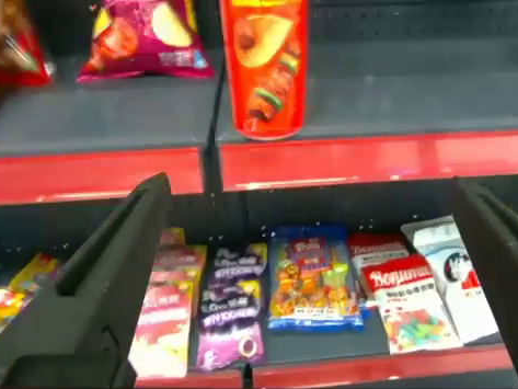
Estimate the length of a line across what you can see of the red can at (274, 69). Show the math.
Real size: about 6.3 cm
Opposite edges: (228, 69), (306, 69)
Size in the image = 306 - 228 = 78 px
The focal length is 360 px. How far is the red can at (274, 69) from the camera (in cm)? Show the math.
Distance from the camera = focal length * real size / size in the image = 360 * 6.3 / 78 = 29.1 cm
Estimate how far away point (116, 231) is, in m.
0.097
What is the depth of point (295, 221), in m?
0.769
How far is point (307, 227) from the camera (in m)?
0.752
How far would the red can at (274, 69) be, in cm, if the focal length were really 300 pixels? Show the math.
Distance from the camera = focal length * real size / size in the image = 300 * 6.3 / 78 = 24.2 cm
